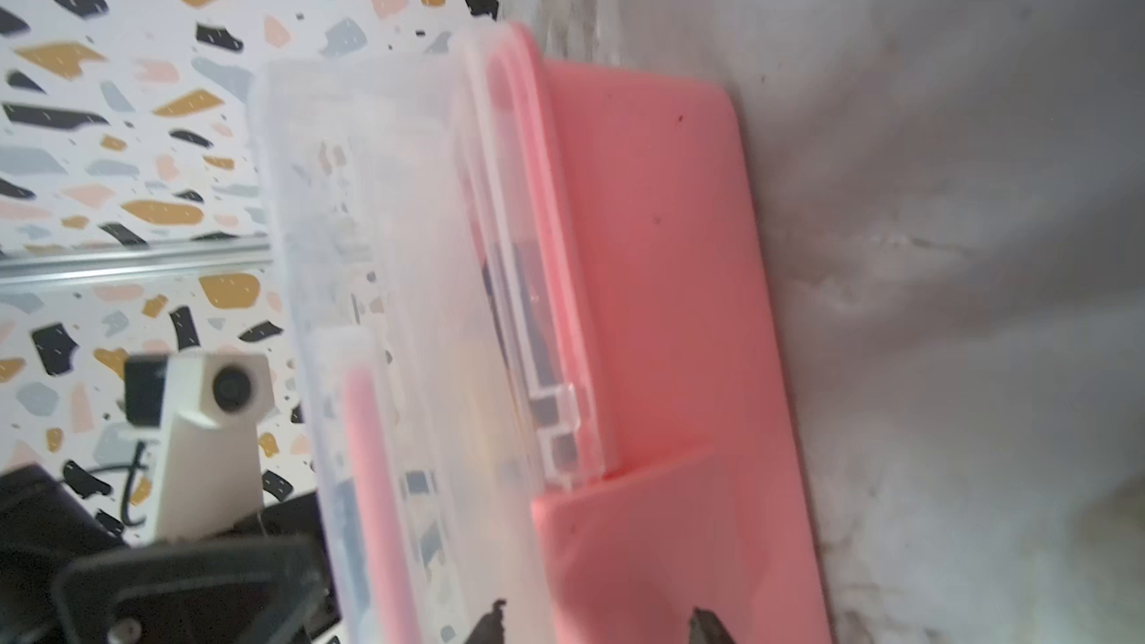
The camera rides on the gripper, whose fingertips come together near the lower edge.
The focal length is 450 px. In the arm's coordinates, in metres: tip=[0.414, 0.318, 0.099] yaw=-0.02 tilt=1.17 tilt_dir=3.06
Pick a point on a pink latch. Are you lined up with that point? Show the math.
Pink latch: pixel (632, 572)
Where the gripper would land if lowered straight down: (605, 637)
Offset right in the image ~ -0.007 m, ignoring height (the point only appears right of the landing spot because of the viewpoint)
Offset up in the image ~ 0.007 m
Image right, in the arm's axes = (cos(yaw), sin(yaw)) = (cos(-0.02), sin(-0.02)) = (1.000, -0.020)
Image up, in the arm's axes = (-sin(yaw), cos(yaw)) = (0.020, 1.000)
Move = offset right * image right + offset up * image up = -0.007 * (1.000, -0.020) + 0.007 * (0.020, 1.000) = (-0.007, 0.007) m
Target = tip + move = (0.414, 0.318) + (-0.007, 0.007) = (0.407, 0.325) m
Length of the move = sqrt((-0.007)**2 + 0.007**2) = 0.010 m
Lined up (within 0.02 m)? 0.010 < 0.02, so yes
